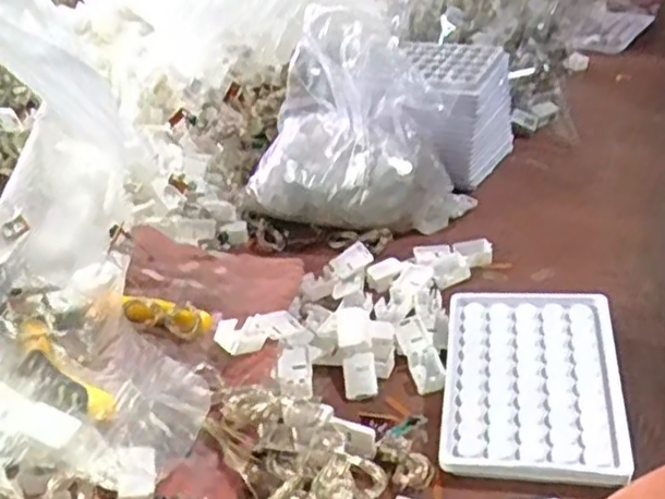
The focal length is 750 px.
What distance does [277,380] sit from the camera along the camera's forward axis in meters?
0.427

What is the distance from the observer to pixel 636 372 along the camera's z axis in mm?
437

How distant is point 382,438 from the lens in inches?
15.85

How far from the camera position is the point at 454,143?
0.600 meters

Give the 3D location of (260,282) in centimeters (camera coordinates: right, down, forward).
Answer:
(-4.7, 2.2, 49.3)

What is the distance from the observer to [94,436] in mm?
371

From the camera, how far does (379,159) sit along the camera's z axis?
561mm

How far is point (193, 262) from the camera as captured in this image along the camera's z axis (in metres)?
0.516

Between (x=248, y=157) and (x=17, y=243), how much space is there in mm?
276

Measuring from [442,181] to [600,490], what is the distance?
28.0 centimetres

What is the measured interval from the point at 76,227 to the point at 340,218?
19.0cm

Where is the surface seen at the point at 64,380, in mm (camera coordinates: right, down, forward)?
(-135, 66, 382)

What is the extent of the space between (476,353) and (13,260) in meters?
0.269

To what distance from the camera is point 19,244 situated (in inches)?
16.64

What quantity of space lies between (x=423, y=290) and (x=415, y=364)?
66 mm

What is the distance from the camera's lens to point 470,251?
544mm

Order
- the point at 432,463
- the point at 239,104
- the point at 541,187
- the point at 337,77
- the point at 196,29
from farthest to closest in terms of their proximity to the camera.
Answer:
1. the point at 196,29
2. the point at 239,104
3. the point at 541,187
4. the point at 337,77
5. the point at 432,463

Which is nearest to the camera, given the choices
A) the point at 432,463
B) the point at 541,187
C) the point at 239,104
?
the point at 432,463

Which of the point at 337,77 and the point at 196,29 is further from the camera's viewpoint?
the point at 196,29

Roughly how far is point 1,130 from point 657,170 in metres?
0.527

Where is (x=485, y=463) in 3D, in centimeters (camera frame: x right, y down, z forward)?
(7.8, 10.9, 38.1)

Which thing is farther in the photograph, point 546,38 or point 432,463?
point 546,38

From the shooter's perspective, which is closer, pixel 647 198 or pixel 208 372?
pixel 208 372
